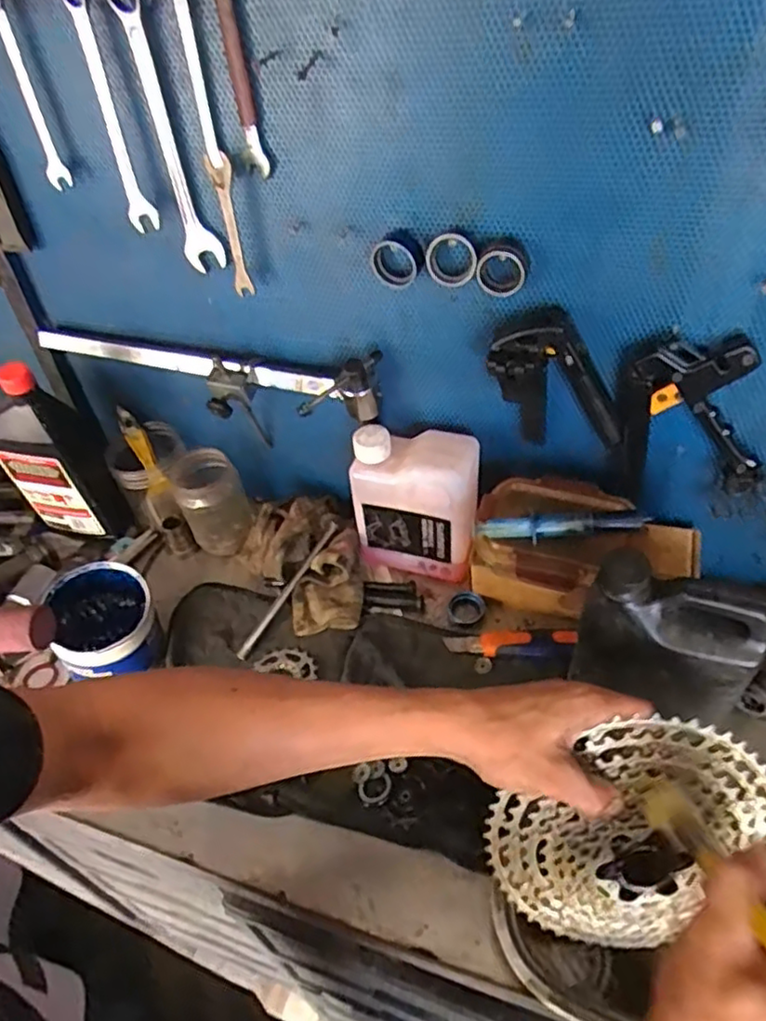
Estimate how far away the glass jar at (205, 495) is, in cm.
76.4
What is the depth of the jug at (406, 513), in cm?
68.4
